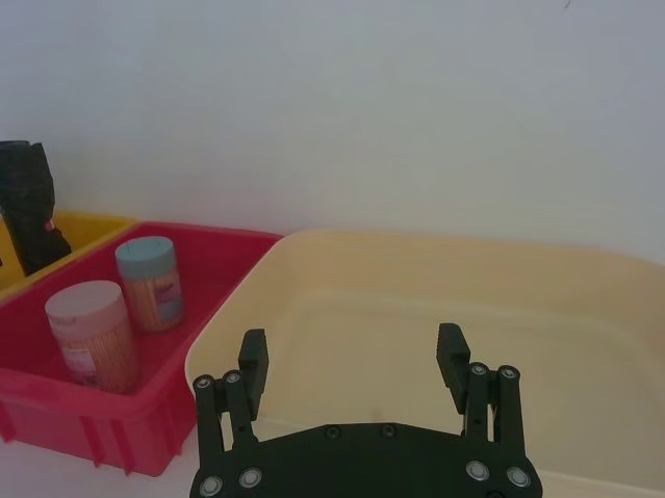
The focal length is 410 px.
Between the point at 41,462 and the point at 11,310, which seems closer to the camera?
the point at 41,462

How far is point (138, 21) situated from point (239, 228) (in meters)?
0.22

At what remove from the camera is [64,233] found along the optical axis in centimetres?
48.6

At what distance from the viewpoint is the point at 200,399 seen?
0.14 meters

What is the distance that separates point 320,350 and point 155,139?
11.34 inches

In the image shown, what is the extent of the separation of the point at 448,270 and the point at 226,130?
26.5 cm

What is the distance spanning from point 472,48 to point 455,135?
0.229ft

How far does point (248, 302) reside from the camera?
0.33 metres

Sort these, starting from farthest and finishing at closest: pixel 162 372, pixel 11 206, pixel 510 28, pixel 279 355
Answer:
pixel 11 206, pixel 279 355, pixel 510 28, pixel 162 372

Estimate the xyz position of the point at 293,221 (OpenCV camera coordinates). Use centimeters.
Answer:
(-4.2, -2.9, 44.6)

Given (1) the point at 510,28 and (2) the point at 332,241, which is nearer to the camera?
(1) the point at 510,28

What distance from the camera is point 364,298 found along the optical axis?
434mm

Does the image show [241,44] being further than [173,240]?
No

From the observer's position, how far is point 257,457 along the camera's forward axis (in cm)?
10.6

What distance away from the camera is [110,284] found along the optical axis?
31.2 cm

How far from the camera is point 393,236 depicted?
405 millimetres

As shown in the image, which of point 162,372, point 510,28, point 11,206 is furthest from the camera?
point 11,206

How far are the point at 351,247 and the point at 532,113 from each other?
0.662 feet

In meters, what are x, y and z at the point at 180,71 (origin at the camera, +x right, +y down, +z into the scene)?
(-0.150, -0.175, 0.401)

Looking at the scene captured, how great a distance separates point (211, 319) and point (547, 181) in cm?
29.9

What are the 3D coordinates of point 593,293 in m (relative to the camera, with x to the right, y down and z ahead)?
(0.242, 0.042, 0.375)

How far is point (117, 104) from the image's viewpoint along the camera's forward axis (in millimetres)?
435

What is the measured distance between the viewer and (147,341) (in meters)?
0.38
